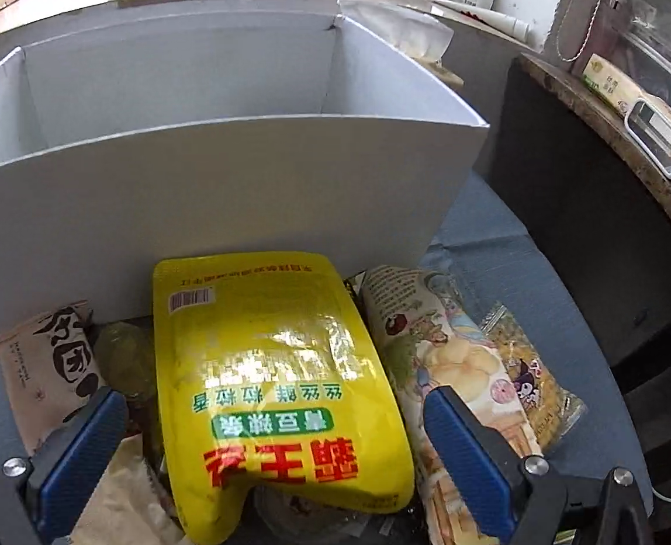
[INFO] distant one of the yellow bag at 278,394, the cartoon character at 528,377: cartoon character
[INFO] depth of the long pastel illustrated packet at 436,360 (cm): 15.0
[INFO] distance camera to the spot at pixel 248,45 (cm): 25.9
[INFO] depth of the brown packet at 48,368 (cm): 13.0
[INFO] the spot at pixel 90,373 depth estimate (cm): 13.5
[INFO] proximity winner the spot at pixel 272,534 vs the spot at pixel 200,55: spot at pixel 272,534
